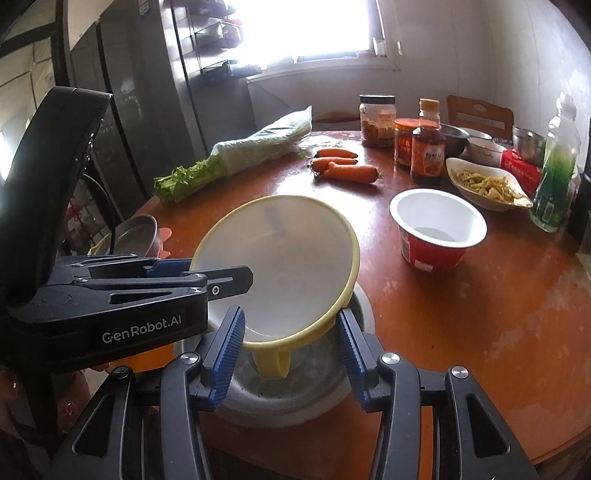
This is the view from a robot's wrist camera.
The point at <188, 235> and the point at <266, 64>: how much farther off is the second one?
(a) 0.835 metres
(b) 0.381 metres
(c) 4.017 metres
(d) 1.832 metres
a

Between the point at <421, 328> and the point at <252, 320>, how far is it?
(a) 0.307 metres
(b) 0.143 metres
b

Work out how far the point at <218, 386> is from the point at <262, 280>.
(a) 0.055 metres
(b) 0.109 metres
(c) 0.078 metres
b

